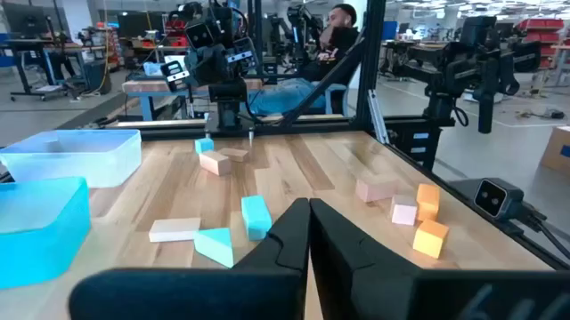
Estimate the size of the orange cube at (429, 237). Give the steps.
True size: about 4.0 cm
Edge pixels: (424, 253), (435, 222)
Size in pixels = sqrt((435 - 424)^2 + (253 - 222)^2) = 33 px
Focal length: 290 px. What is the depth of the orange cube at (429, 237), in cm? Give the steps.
Depth = focal length * true size / size in pixels = 290 * 4.0 / 33 = 35.2 cm
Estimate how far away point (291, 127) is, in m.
0.763
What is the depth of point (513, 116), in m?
4.263
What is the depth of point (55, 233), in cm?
29.1
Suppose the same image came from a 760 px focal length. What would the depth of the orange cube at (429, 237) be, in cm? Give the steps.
Depth = focal length * true size / size in pixels = 760 * 4.0 / 33 = 92.1 cm
